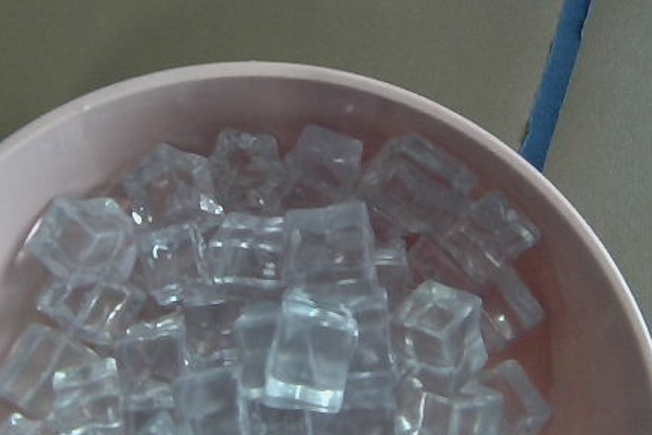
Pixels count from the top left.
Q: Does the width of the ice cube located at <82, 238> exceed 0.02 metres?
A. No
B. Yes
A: B
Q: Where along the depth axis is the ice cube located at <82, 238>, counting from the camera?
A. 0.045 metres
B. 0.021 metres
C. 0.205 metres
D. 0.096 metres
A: C
